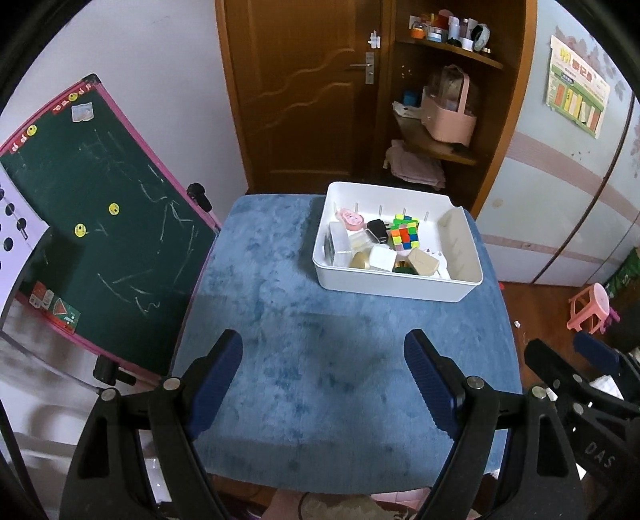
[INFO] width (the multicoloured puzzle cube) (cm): 5.5
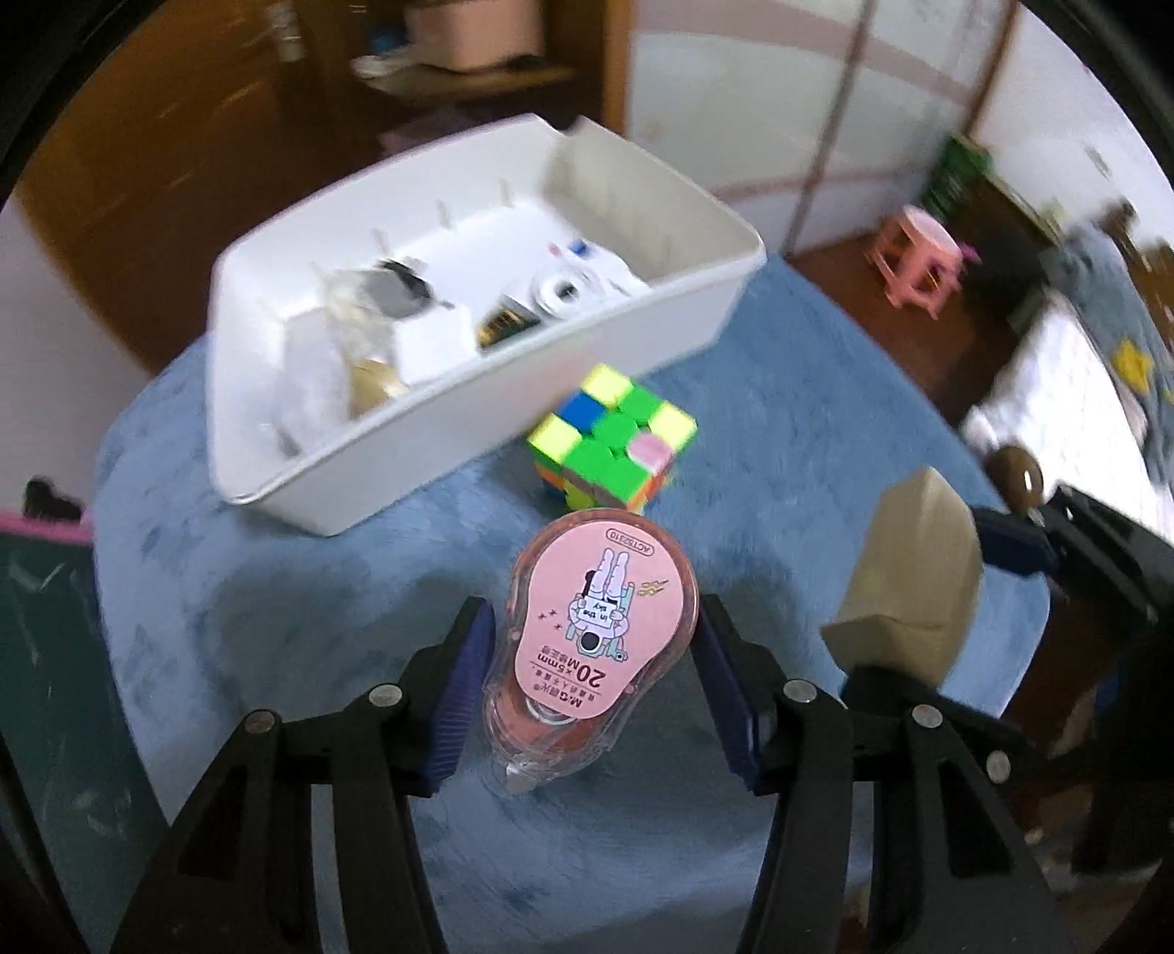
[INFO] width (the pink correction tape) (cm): 3.9
